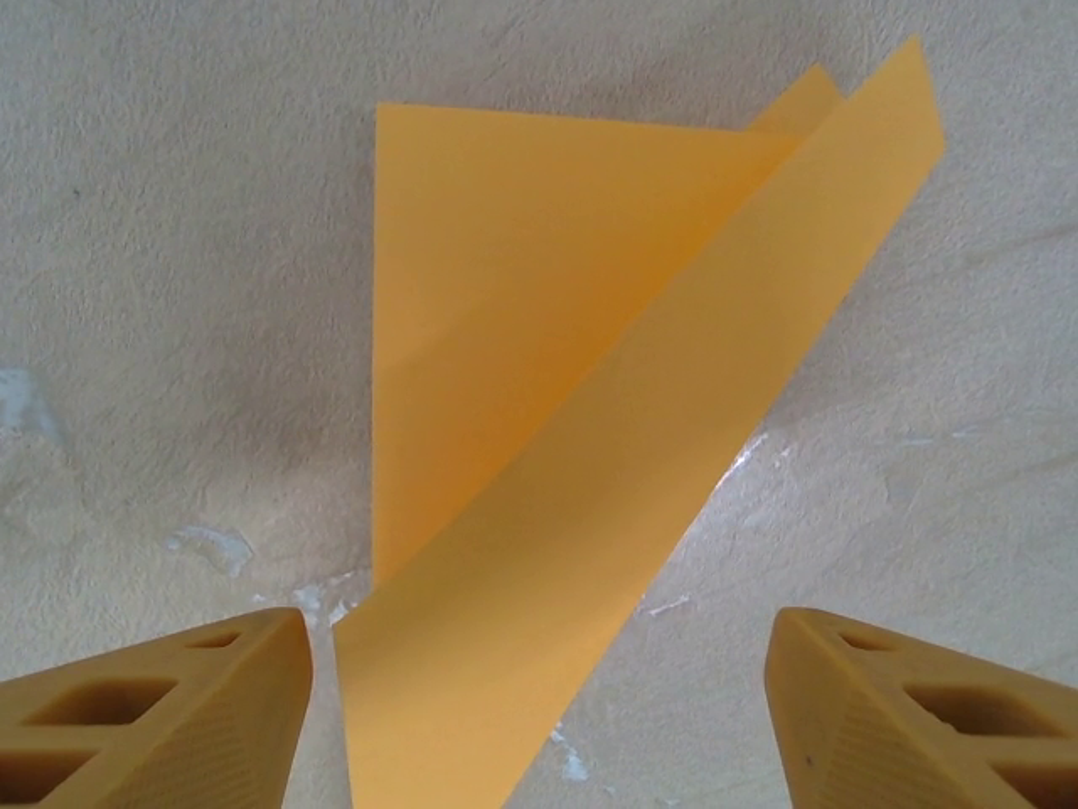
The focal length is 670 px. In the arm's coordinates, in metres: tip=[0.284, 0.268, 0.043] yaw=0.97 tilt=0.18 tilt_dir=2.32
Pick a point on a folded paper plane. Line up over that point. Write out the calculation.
Folded paper plane: pixel (556, 439)
Where the gripper would land: (533, 532)
Error right in the picture ~ 0.002 m
Error up in the picture ~ 0.028 m
Picture right, in the arm's axes = (cos(yaw), sin(yaw)) = (cos(0.97), sin(0.97)) = (0.565, 0.825)
Picture up, in the arm's axes = (-sin(yaw), cos(yaw)) = (-0.825, 0.565)
Move = error right * picture right + error up * picture up = 0.002 * (0.565, 0.825) + 0.028 * (-0.825, 0.565) = (-0.022, 0.017) m
Goal = tip + move = (0.284, 0.268) + (-0.022, 0.017) = (0.262, 0.285) m
Distance to move = sqrt((-0.022)**2 + 0.017**2) = 0.028 m
Lined up before the move (within 0.02 m)? 0.028 >= 0.02, so no
